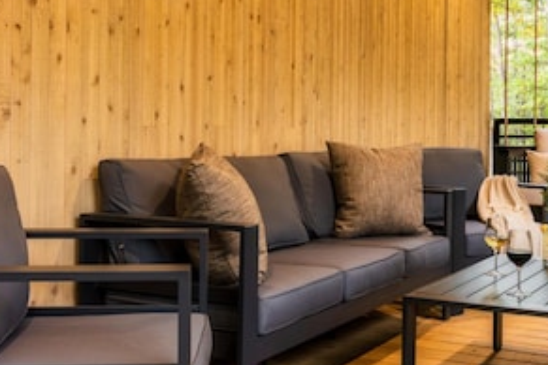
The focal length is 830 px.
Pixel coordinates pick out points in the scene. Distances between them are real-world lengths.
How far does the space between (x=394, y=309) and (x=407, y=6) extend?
2.11 meters

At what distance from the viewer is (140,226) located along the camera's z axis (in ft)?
9.29

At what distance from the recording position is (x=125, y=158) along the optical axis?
10.4 ft

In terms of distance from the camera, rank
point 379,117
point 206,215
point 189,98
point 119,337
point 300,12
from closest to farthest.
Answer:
1. point 119,337
2. point 206,215
3. point 189,98
4. point 300,12
5. point 379,117

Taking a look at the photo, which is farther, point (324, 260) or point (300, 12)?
point (300, 12)

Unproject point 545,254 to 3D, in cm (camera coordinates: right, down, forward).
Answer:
(113, 30, 339)

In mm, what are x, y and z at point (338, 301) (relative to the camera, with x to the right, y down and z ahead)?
(244, 449, 3146)

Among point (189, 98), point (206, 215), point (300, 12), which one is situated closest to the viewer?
point (206, 215)

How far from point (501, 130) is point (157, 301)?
507 centimetres

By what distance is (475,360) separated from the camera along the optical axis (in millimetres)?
3494

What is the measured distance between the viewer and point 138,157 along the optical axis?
129 inches

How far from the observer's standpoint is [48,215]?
9.51 ft

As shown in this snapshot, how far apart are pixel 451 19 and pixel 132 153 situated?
359 cm

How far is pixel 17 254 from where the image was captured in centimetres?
216

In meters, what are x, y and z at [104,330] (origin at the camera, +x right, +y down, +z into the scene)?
(-0.42, 0.37, 2.13)

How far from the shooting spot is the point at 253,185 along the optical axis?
349cm

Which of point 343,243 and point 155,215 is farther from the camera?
point 343,243

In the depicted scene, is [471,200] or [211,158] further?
[471,200]

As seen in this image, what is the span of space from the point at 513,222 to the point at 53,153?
1.65 m

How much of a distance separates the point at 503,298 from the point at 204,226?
1.03 metres

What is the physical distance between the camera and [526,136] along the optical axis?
7098mm

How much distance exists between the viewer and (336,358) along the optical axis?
3.52 m

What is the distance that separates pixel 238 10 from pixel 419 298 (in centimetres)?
166
